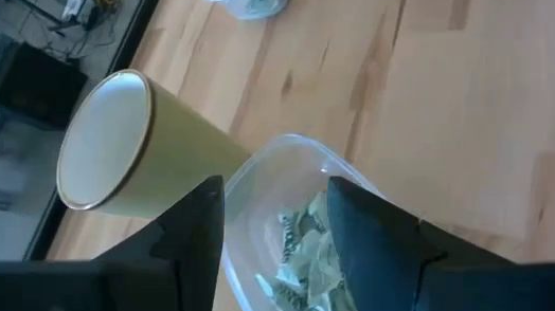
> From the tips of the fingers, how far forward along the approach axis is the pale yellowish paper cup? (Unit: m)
The axial distance from the jaws to the pale yellowish paper cup is 0.077 metres.
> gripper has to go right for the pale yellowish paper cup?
no
